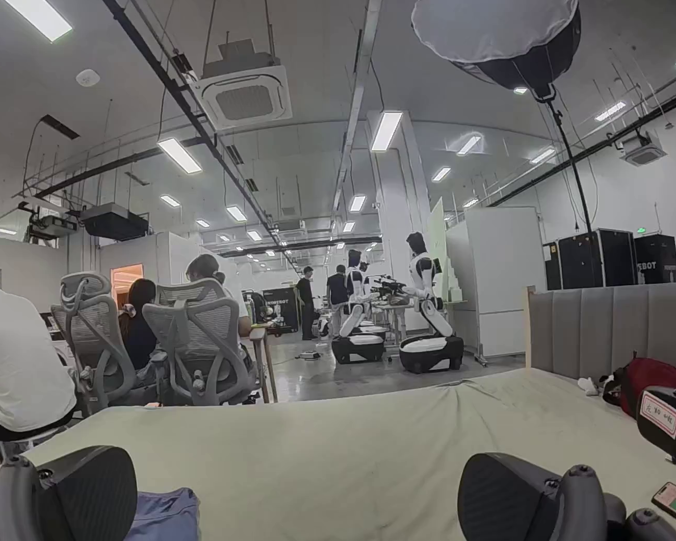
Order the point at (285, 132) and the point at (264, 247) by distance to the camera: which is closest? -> I'd say the point at (285, 132).
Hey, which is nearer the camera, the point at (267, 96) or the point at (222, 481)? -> The point at (222, 481), by the look of it.
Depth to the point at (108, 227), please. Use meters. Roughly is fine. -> Its depth is about 5.5m.
